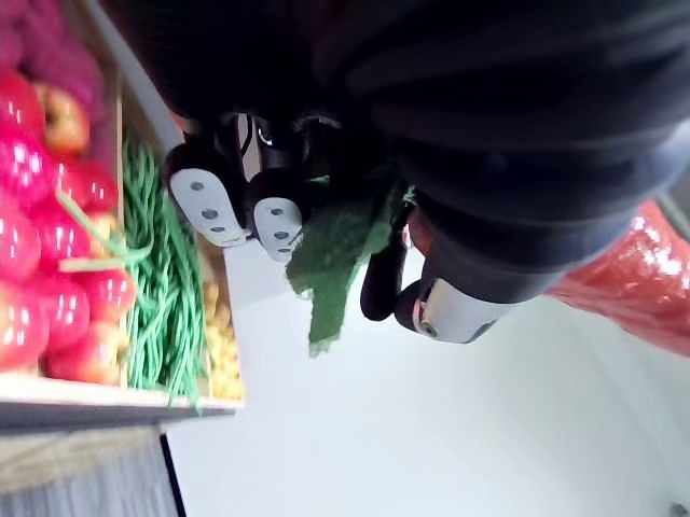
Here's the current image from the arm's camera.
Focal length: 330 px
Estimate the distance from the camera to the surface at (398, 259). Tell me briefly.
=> 0.174 m.
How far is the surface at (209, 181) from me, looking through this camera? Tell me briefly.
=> Looks like 0.095 m.
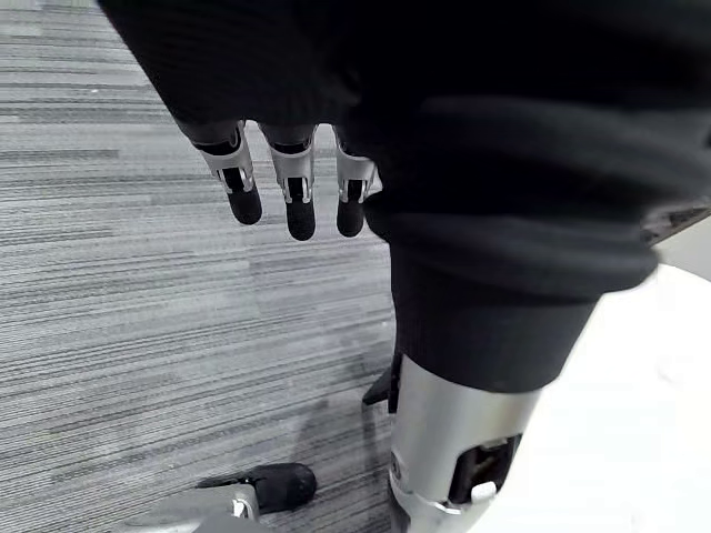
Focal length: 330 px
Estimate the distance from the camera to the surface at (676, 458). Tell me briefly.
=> 0.359 m.
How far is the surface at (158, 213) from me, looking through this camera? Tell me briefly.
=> Looks like 0.700 m.
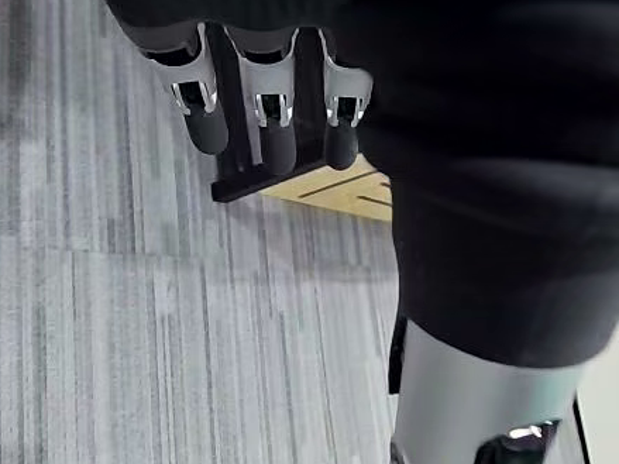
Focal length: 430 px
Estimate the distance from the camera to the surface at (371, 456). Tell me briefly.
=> 1.134 m.
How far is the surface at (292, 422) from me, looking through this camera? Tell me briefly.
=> Looks like 0.959 m.
